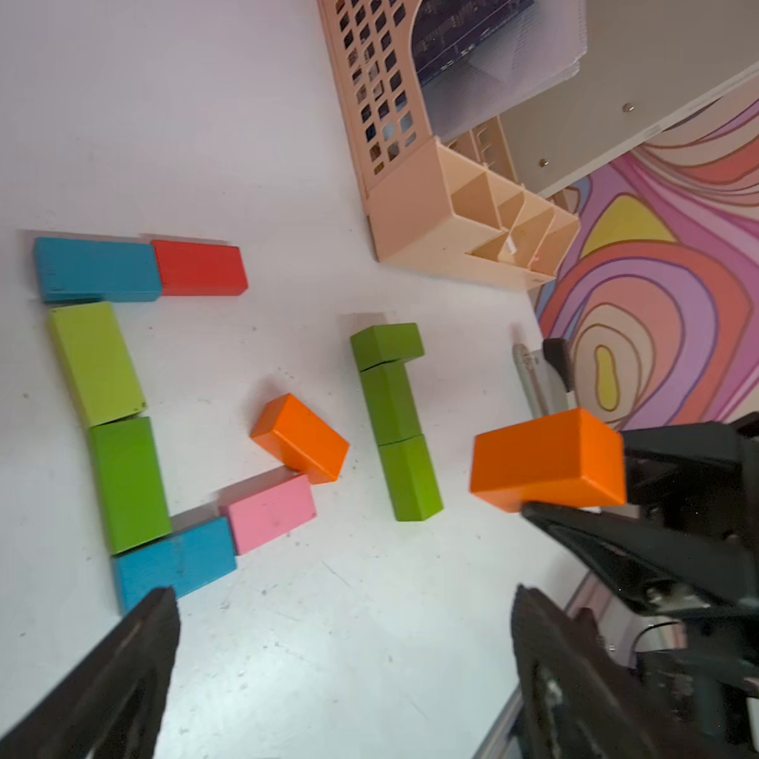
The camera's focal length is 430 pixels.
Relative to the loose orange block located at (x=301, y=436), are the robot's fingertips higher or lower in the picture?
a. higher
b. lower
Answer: b
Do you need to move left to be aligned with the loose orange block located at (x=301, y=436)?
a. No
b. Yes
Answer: b
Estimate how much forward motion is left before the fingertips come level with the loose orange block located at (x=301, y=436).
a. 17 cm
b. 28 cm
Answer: a
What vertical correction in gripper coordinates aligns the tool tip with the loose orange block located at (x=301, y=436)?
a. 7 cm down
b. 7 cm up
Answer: a
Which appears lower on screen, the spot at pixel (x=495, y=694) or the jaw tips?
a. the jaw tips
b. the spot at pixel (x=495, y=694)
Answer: b
